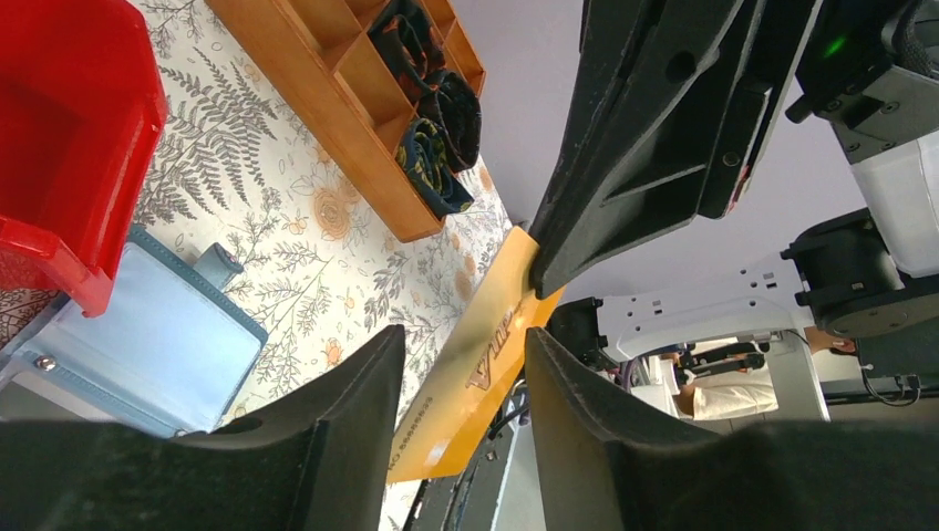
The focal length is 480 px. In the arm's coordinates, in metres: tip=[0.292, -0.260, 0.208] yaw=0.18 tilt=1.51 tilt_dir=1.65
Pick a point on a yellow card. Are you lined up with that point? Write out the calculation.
Yellow card: at (481, 360)
Where the gripper would land, going straight down: (465, 330)
Gap right in the image ≈ 0.010 m
Gap up in the image ≈ -0.006 m
Image right, in the arm's axes = (cos(yaw), sin(yaw)) = (cos(0.18), sin(0.18)) = (0.984, 0.179)
Image up, in the arm's axes = (-sin(yaw), cos(yaw)) = (-0.179, 0.984)
Move = gap right × image right + gap up × image up = 0.010 × (0.984, 0.179) + (-0.006) × (-0.179, 0.984) = (0.011, -0.004) m
New position = tip + move = (0.292, -0.260) + (0.011, -0.004) = (0.303, -0.264) m
Distance to move = √(0.011² + (-0.004)²) = 0.012 m
Lined up (within 0.02 m)? 0.012 < 0.02, so yes
